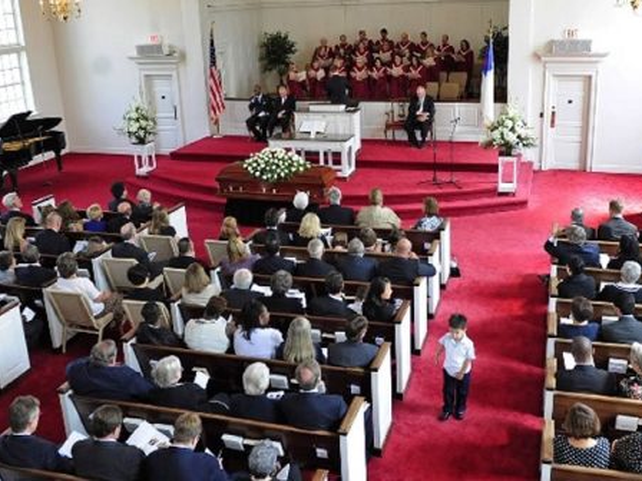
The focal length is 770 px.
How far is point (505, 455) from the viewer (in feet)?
22.2

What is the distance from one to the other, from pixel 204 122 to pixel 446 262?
9.94 metres

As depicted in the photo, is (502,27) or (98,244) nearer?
(98,244)

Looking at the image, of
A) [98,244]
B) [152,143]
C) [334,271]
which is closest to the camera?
[334,271]

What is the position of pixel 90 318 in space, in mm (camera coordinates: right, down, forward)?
(-2591, 882, 8834)

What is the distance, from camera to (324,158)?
1596 centimetres

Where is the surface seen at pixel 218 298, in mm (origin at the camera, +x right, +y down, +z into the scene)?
(-965, 549, 7329)

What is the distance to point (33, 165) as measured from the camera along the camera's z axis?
19.3 meters

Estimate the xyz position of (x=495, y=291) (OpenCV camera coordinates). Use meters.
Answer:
(2.38, 0.70, 10.39)

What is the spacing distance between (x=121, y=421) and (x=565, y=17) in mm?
13375

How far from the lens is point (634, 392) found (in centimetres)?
595

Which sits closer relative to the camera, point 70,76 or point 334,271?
point 334,271

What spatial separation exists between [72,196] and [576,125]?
10.8 m

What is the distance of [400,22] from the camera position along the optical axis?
20.4 m

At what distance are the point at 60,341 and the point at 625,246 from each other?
22.0ft

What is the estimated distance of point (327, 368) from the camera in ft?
22.0

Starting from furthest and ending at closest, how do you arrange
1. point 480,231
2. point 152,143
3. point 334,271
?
point 152,143, point 480,231, point 334,271

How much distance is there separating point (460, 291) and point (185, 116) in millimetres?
10598

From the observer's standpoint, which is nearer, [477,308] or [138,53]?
[477,308]

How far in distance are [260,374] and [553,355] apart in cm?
280

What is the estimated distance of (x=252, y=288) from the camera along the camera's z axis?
847cm

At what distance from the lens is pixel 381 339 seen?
749 cm

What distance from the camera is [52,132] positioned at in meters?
17.6
